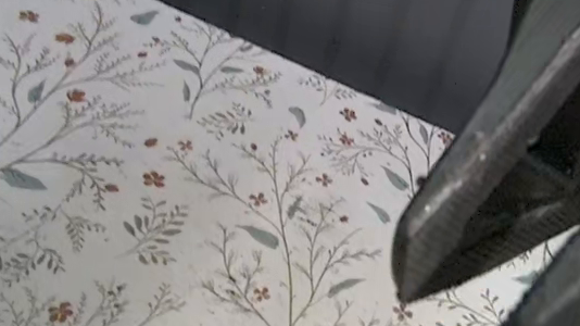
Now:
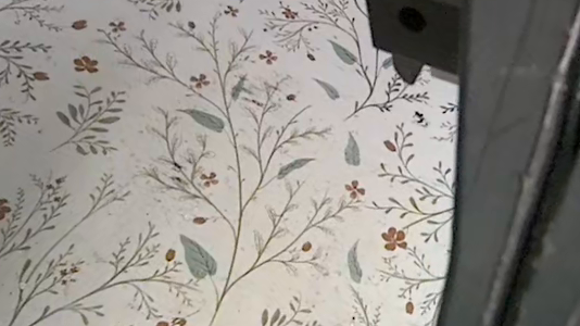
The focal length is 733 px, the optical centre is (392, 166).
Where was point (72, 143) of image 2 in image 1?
[135, 253]
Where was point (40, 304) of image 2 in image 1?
out of view
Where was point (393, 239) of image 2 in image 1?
out of view
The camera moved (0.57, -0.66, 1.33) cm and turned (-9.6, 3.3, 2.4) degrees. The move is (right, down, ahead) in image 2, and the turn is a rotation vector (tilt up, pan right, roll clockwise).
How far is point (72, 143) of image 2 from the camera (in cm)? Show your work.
Match in image 1: (135, 253)
Lens distortion: small, but non-square pixels can throw off triangulation
Depth by eye ~ 48.0 cm
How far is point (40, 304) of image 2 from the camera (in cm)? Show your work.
Match in image 1: out of view, so can't triangulate
Depth by eye ~ 41.0 cm
